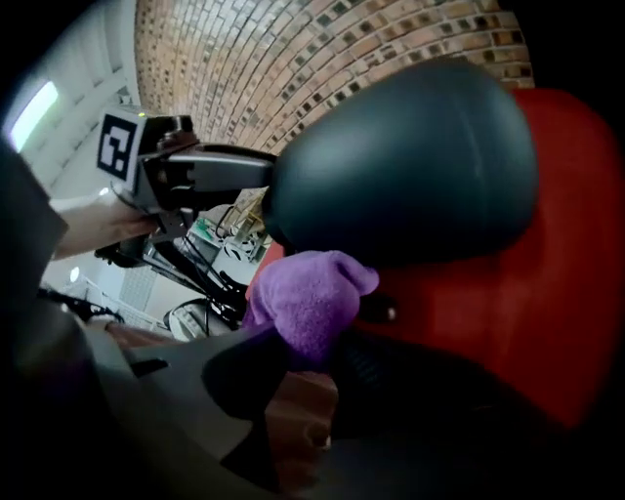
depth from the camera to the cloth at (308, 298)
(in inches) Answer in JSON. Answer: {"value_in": 3.2}
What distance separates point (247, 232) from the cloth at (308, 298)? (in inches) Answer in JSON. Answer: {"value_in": 82.8}
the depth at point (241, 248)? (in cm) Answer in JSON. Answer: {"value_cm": 215.1}
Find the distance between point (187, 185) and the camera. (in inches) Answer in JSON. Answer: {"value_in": 4.3}
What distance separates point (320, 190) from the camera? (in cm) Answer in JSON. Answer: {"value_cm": 8.4}
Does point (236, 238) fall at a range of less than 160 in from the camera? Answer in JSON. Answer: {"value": true}
